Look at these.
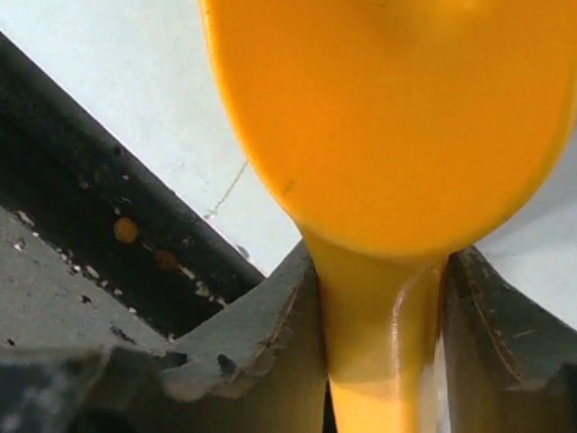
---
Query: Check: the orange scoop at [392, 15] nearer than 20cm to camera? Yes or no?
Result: yes
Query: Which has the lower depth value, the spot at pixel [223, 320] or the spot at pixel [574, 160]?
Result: the spot at pixel [223, 320]
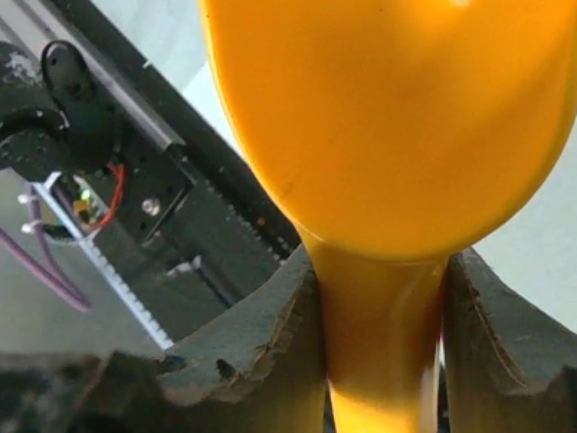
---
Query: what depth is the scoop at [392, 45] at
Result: 8.7cm
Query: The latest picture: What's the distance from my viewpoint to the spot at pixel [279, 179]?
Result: 9.7cm
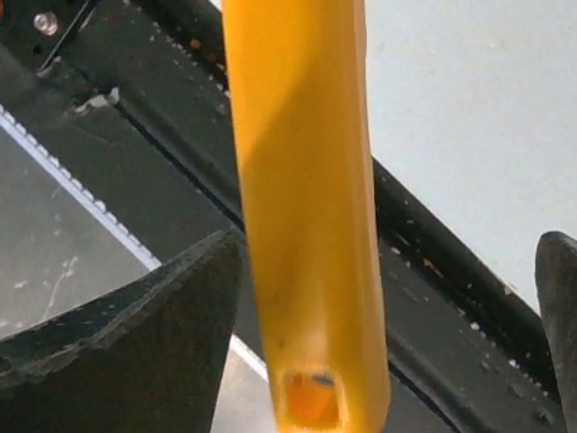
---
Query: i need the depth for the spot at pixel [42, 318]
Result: 47.5cm
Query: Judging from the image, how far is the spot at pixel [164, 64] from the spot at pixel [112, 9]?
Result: 4.9cm
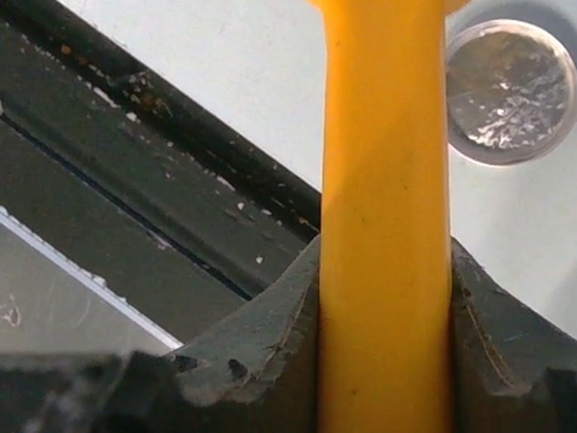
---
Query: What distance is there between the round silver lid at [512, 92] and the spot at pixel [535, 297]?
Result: 13.1cm
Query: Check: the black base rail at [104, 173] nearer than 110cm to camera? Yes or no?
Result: yes
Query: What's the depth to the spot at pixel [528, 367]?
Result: 7.1cm
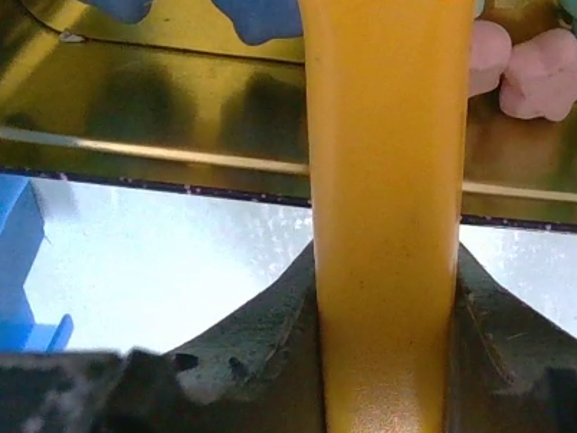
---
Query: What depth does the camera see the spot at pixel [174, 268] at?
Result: 22.0cm
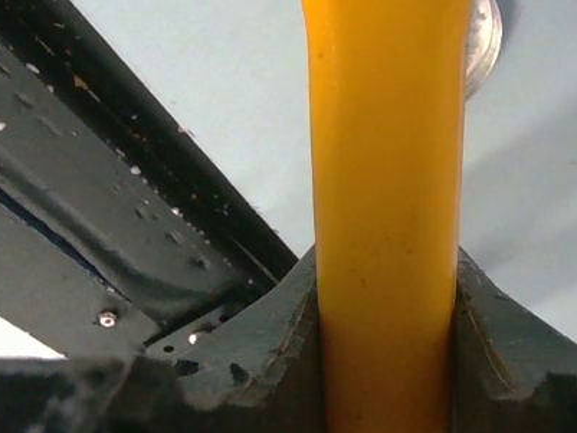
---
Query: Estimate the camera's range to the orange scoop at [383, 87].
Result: 8.2cm
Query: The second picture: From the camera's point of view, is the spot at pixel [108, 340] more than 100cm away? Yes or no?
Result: no
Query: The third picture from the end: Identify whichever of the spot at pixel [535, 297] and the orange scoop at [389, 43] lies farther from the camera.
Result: the spot at pixel [535, 297]
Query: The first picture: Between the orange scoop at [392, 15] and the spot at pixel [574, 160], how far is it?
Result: 6.7cm
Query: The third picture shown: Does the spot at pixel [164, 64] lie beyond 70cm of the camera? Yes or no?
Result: no
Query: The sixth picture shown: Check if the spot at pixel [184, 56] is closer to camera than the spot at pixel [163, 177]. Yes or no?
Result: yes
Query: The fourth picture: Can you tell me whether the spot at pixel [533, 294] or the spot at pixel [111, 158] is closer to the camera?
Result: the spot at pixel [533, 294]
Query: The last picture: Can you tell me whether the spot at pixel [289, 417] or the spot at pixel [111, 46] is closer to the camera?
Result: the spot at pixel [289, 417]
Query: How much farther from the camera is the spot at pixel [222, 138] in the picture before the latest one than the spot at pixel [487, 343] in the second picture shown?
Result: 4.9cm
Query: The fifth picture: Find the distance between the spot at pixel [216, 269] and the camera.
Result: 21.9cm
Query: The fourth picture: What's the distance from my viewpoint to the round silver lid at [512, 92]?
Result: 35.0cm
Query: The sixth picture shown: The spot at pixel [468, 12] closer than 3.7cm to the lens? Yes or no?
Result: no
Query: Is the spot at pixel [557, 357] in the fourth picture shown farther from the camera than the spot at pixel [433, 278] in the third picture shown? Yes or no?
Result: no
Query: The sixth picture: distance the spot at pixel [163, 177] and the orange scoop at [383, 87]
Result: 26.6cm
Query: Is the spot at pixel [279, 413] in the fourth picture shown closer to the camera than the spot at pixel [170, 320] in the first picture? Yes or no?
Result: yes
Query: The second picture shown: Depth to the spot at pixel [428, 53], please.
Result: 8.7cm
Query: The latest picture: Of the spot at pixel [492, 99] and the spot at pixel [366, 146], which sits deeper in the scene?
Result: the spot at pixel [492, 99]
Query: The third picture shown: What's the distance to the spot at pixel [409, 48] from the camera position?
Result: 35.1cm
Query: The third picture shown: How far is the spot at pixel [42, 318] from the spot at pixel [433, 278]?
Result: 28.0cm
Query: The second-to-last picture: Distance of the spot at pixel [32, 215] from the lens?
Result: 20.0cm
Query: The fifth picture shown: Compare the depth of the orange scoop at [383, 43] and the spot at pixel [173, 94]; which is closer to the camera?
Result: the orange scoop at [383, 43]
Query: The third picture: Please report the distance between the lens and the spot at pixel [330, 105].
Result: 10.9cm
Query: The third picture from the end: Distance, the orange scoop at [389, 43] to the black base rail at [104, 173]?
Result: 37.2cm
